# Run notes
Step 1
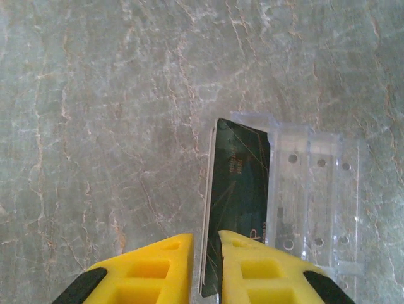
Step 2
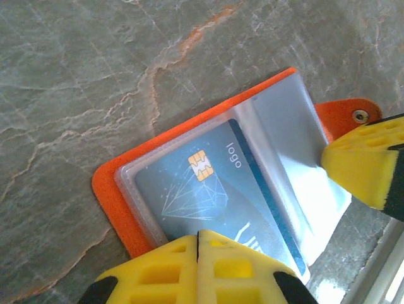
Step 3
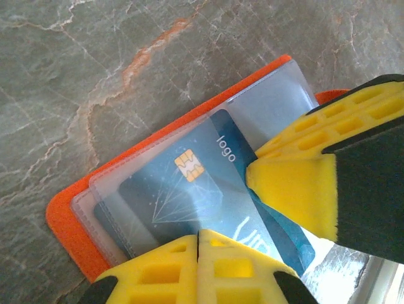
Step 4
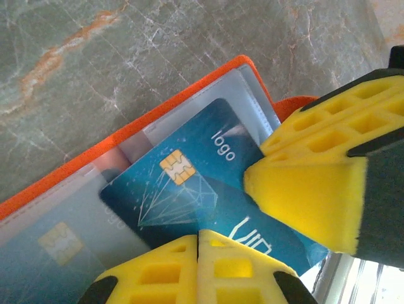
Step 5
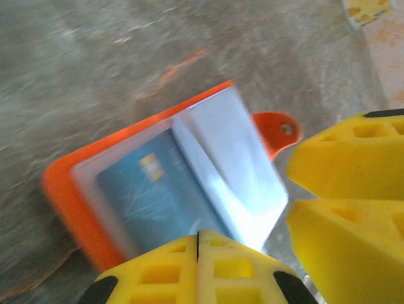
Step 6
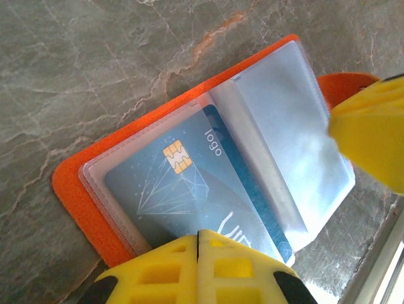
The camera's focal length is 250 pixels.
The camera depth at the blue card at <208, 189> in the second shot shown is 10 cm.
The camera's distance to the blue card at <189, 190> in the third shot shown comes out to 10 cm.
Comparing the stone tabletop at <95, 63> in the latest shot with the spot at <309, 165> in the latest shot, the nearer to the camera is the stone tabletop at <95, 63> in the latest shot.
